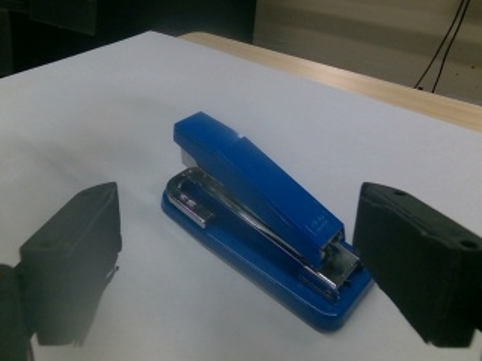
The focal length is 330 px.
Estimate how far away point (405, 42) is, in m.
1.181
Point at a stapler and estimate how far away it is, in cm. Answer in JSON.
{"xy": [235, 199], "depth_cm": 19.0}
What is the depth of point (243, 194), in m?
0.176
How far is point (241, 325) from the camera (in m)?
0.160
